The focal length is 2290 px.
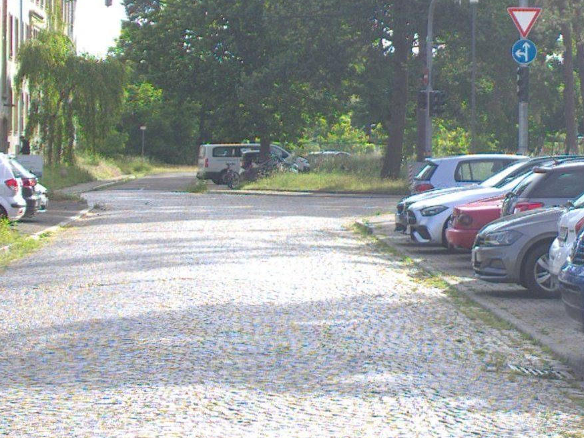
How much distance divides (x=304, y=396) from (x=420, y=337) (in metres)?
4.90

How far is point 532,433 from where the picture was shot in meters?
13.1

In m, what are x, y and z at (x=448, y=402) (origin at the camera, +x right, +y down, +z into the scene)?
(1.00, 1.16, 14.61)

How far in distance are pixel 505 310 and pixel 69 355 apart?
24.2 feet

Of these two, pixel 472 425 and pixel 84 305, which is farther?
pixel 84 305

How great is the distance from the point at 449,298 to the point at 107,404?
1149 cm

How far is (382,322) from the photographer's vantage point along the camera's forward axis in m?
20.4

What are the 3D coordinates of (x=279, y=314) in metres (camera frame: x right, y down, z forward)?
(-0.11, 0.88, 21.19)

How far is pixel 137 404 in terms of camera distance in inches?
539

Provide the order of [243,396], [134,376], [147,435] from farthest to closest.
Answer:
[134,376], [243,396], [147,435]

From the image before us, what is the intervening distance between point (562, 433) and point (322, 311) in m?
8.55

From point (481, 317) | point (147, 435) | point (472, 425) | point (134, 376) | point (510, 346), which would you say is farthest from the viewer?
point (481, 317)

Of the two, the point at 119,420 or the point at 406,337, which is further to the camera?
the point at 406,337

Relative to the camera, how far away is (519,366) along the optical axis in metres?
17.2

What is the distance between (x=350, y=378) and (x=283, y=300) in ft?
23.8

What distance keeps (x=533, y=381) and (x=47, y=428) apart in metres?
4.69

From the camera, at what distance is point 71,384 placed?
14.9m

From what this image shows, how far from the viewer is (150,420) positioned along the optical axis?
1309 cm

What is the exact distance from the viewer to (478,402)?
47.9 feet

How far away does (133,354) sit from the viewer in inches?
669

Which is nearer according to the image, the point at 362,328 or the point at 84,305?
the point at 362,328

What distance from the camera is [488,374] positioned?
16553 mm

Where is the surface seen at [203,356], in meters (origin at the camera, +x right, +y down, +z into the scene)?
(-0.65, 1.01, 16.97)
